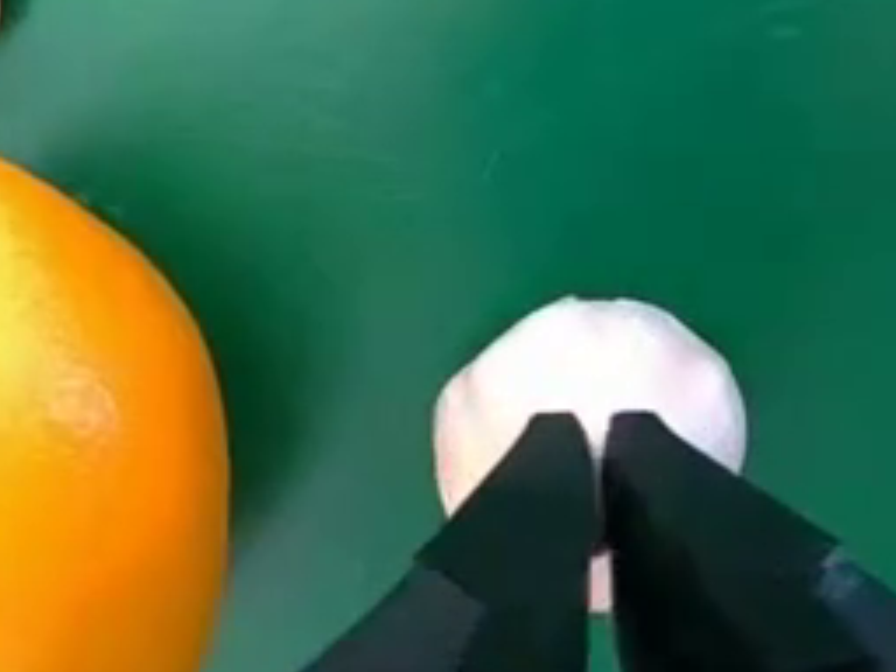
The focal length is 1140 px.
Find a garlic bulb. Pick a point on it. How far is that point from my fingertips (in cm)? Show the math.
Where the fingertips would meet: pixel (594, 487), depth ≈ 11.0 cm
Garlic bulb: pixel (600, 358), depth ≈ 12.4 cm
Forward = object depth - fingertip depth = 12.4 - 11.0 = 1.4 cm
Right of the fingertips ≈ 0.2 cm
Down from the fingertips ≈ -1.1 cm
Total distance = √(forward² + right² + down²) = √(1.4² + 0.2² + (-1.1)²) = 1.8 cm
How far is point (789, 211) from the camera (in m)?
0.133
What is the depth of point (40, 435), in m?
0.101
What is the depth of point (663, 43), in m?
0.128
